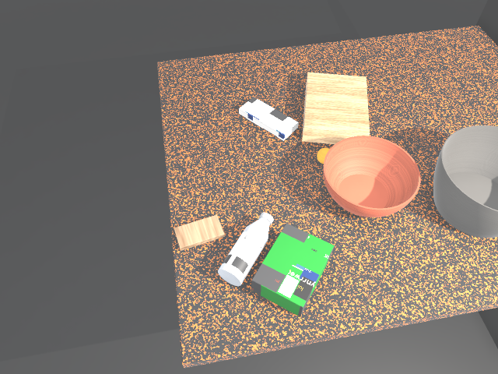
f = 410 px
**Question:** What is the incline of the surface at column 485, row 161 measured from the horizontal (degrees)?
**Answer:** 73°

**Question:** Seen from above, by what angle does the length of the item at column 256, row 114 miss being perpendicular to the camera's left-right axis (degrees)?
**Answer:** 49°

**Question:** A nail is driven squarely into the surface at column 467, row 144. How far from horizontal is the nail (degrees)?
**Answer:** 10°

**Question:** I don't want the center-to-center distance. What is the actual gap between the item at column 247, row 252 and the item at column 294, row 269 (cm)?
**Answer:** 1.9 centimetres

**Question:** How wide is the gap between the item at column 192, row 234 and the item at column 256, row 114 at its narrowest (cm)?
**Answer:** 28.2 centimetres

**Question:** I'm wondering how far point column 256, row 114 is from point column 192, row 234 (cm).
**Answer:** 38.8 centimetres

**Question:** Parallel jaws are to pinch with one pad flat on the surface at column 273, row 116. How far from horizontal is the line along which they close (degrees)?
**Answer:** 90°

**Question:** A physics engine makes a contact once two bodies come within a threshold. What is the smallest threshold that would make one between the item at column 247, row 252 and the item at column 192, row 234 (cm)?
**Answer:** 4.0 centimetres

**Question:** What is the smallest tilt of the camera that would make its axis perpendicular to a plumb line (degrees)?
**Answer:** 53°

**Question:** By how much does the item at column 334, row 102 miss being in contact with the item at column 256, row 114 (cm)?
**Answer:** 1.3 centimetres

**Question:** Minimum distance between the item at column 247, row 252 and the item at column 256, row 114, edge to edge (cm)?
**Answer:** 25.0 centimetres

